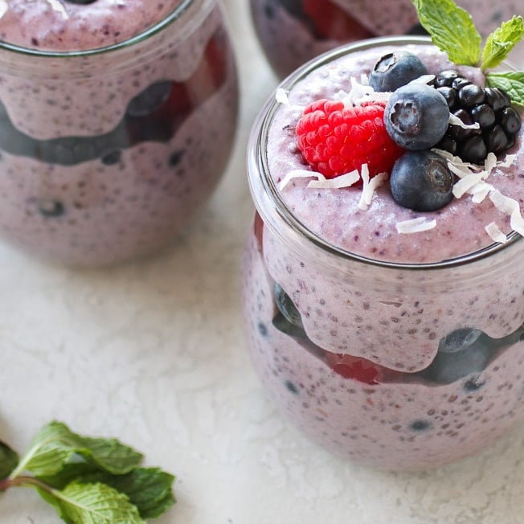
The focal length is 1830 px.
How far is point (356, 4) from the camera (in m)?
0.472
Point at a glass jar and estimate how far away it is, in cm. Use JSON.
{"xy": [402, 318], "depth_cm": 38.8}
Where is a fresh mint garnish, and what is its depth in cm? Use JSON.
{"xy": [493, 49], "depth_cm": 40.3}
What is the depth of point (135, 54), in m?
0.427
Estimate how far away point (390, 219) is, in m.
0.386
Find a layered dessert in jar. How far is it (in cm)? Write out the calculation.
Location: (406, 251)
Opposite edges: (397, 468), (417, 37)
Apparent span = √((417 - 397)² + (468 - 37)²) = 431 px
Physical span ≈ 9.3 cm
Distance from the camera = focal length × physical span / apparent span = 1830 × 9.3 / 431 = 39.5 cm
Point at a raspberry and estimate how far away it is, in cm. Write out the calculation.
Location: (345, 138)
Opposite edges: (296, 128), (402, 150)
Apparent span = √((402 - 296)² + (150 - 128)²) = 108 px
Physical span ≈ 2.3 cm
Distance from the camera = focal length × physical span / apparent span = 1830 × 2.3 / 108 = 39.0 cm
